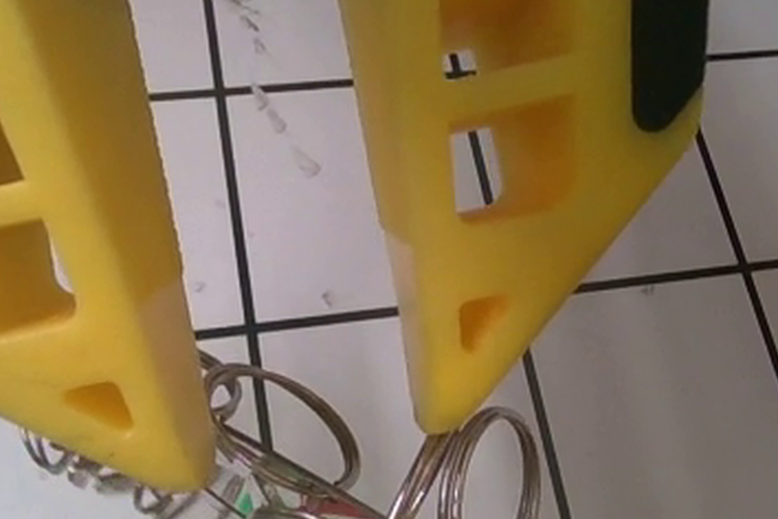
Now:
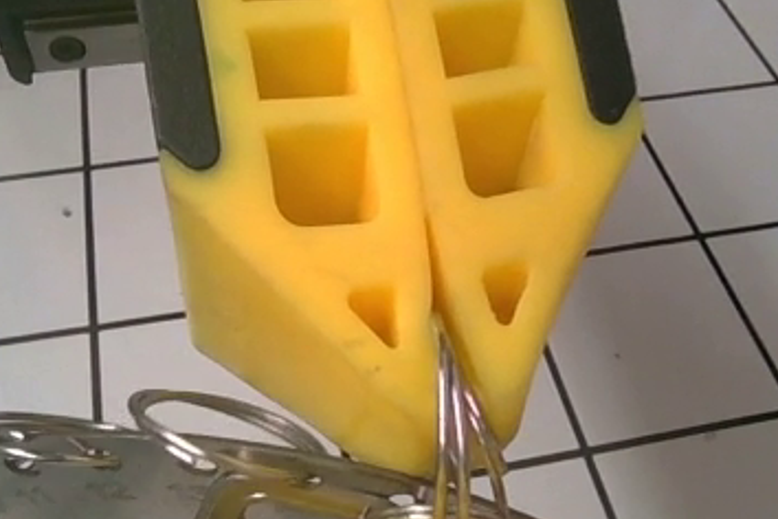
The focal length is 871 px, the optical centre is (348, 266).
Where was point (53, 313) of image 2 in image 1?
out of view
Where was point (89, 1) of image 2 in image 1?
moved
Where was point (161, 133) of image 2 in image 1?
moved
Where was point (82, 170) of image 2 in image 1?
out of view
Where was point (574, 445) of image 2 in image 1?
hidden
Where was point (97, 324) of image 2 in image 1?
out of view
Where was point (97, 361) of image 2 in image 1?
out of view
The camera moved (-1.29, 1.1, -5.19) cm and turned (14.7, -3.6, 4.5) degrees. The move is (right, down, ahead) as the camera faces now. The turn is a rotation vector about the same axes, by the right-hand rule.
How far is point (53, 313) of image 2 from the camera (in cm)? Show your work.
In image 1: out of view, so can't triangulate
Estimated depth ≈ 39.7 cm
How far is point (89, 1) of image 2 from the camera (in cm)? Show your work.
In image 1: it moved, so can't triangulate
Estimated depth ≈ 13.1 cm
